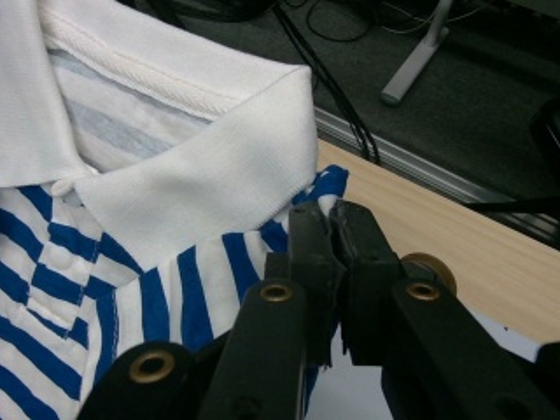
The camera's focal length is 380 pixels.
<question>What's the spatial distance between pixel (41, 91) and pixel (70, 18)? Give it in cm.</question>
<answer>2.7 cm.</answer>
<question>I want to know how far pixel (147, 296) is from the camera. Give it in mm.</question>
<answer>106 mm.</answer>
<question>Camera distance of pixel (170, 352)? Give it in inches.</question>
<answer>2.3 in.</answer>
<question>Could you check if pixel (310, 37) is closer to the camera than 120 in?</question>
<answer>Yes.</answer>
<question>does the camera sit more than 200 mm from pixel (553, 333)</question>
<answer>Yes.</answer>
